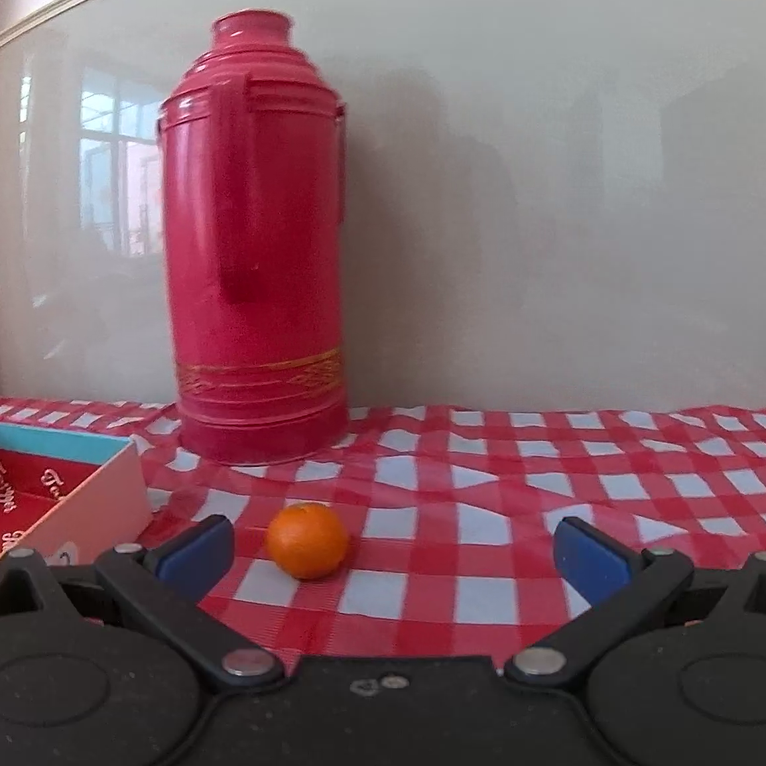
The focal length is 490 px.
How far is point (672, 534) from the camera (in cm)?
24.5
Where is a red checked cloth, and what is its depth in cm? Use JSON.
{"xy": [674, 485], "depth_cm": 31.4}
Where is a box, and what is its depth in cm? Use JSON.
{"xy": [97, 505], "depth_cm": 22.3}
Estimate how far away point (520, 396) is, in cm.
48.0
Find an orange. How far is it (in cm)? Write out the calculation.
Position in the image: (307, 539)
Edges: (279, 511), (338, 570)
Apparent span = √((338 - 279)² + (570 - 511)²) = 83 px
Actual span ≈ 4.2 cm
Depth = focal length × actual span / apparent span = 490 × 4.2 / 83 = 24.8 cm
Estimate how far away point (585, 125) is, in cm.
38.8
